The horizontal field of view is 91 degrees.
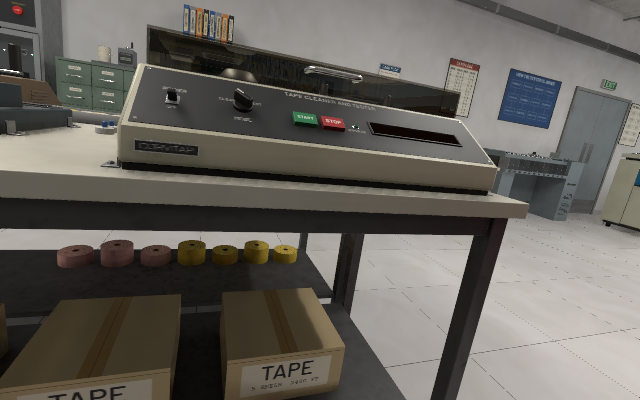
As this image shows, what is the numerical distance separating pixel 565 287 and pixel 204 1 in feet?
13.68

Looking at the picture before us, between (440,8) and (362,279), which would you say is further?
(440,8)

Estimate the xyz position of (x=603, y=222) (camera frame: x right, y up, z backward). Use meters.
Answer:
(4.674, -0.371, -5.174)

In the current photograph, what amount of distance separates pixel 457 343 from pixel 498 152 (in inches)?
177.37

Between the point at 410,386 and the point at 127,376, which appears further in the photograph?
the point at 410,386

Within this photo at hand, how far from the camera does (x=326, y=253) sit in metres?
2.44

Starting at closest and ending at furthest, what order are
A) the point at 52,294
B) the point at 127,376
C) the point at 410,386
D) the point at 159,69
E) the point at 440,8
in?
1. the point at 159,69
2. the point at 127,376
3. the point at 52,294
4. the point at 410,386
5. the point at 440,8

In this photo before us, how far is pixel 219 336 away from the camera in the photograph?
1.00 metres

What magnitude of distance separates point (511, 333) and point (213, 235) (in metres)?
2.09

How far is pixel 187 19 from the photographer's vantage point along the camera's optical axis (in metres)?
2.96

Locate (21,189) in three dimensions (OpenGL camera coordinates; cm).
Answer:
(-33.5, 1.2, -35.2)

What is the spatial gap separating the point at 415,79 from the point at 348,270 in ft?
12.09

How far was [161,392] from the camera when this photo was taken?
0.69 metres

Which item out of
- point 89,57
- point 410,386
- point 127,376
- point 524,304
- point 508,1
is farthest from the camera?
point 508,1

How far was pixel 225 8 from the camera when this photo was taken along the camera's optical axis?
10.732ft

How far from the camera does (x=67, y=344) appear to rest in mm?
707

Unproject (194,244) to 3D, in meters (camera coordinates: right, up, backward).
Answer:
(-0.588, -0.208, -1.470)

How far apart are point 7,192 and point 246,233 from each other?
7.561 ft

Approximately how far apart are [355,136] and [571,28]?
624.0cm

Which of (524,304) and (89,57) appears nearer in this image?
(524,304)

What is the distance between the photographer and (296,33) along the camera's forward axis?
3.56m

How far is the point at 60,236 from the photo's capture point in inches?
82.63

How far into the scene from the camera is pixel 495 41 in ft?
14.54
